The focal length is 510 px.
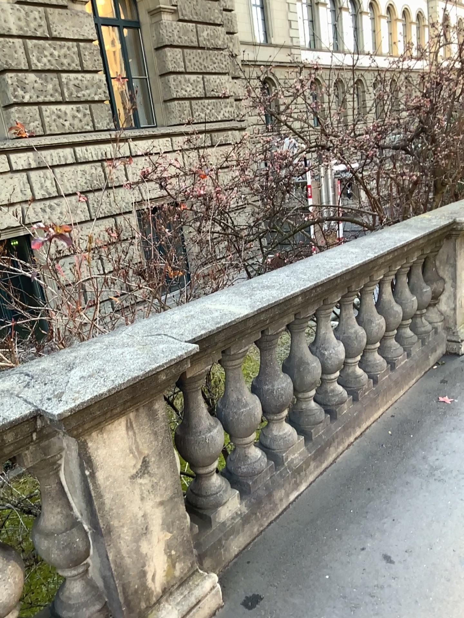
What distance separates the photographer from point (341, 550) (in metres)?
2.11

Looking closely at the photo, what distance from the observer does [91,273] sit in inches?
82.4

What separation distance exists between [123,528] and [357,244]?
2.01 m

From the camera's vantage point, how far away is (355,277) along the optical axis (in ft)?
8.77

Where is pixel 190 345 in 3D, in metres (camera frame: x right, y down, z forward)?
(-0.13, 0.14, 1.64)

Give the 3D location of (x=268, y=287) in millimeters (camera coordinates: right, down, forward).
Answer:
(161, -65, 2207)

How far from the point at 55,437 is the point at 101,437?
0.42 feet

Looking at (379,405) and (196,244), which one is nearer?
(196,244)

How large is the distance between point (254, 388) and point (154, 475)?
2.51ft

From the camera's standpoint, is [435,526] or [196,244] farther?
[196,244]

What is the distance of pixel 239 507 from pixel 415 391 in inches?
68.3

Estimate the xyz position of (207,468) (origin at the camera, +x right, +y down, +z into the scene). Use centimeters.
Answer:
(-9, 67, 207)

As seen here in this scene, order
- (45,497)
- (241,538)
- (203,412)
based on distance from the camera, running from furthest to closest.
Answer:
1. (241,538)
2. (203,412)
3. (45,497)

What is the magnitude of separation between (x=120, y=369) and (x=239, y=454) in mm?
1018

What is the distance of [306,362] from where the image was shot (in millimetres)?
2516

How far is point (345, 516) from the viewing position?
7.54 feet

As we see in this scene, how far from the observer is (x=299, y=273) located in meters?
2.45

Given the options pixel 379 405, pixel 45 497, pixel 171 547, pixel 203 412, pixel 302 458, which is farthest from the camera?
pixel 379 405

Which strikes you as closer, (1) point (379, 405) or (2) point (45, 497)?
(2) point (45, 497)

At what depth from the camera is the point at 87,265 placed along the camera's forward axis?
2.16 m

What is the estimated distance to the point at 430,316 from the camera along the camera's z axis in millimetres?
3736

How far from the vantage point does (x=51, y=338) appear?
1.74 metres

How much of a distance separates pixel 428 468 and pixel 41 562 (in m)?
1.85
